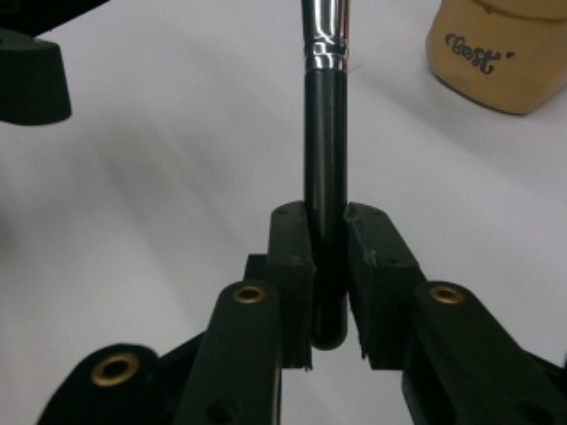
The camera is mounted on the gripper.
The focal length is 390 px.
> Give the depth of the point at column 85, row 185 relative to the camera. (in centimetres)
Approx. 24.1 centimetres.
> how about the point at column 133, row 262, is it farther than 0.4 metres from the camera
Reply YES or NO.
NO.
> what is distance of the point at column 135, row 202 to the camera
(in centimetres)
Approx. 22.6 centimetres.
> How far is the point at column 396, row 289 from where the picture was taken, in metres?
Approx. 0.072 metres.
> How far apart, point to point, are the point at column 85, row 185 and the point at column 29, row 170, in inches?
Approx. 2.0 inches.
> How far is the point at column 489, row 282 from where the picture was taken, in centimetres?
Approx. 16.4 centimetres.
